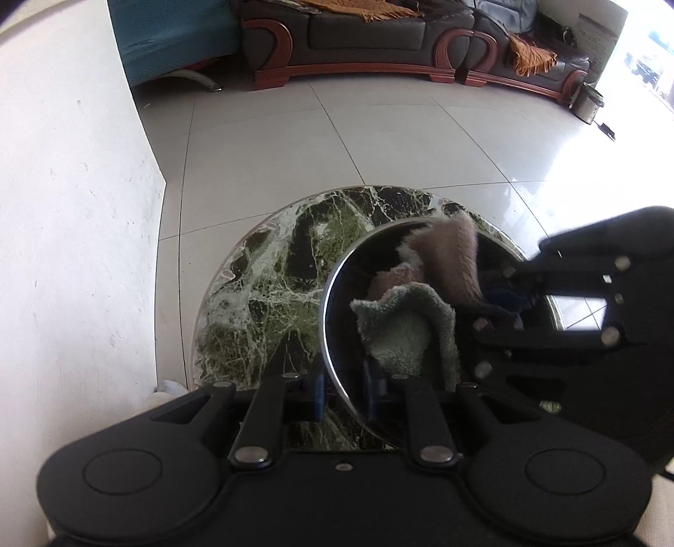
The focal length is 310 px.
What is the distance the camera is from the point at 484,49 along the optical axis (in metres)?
1.364

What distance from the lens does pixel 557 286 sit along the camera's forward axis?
13.1 cm

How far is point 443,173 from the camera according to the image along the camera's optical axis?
1.101m

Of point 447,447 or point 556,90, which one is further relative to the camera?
point 556,90

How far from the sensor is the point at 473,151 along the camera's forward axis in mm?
1204

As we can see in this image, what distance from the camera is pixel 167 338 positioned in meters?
0.713

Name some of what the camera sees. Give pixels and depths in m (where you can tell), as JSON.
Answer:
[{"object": "white plastered wall", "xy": [76, 210]}, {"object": "round green-veined marble desk", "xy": [269, 294], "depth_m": 0.221}, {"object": "shiny round steel bowl", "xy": [337, 294]}]

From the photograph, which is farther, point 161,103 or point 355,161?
point 161,103

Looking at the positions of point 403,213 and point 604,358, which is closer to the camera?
point 604,358

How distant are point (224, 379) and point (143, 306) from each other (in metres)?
0.652

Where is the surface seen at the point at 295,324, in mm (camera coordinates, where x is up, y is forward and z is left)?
(-24, 212, 33)

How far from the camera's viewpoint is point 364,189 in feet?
0.919

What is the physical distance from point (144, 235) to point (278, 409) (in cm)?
88.3

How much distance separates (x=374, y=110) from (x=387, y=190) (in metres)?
1.259

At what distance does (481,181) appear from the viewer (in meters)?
1.103

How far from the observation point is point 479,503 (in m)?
0.044

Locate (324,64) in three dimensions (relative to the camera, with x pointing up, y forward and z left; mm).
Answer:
(1174, 1332, 104)

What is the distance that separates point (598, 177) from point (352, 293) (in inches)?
78.24
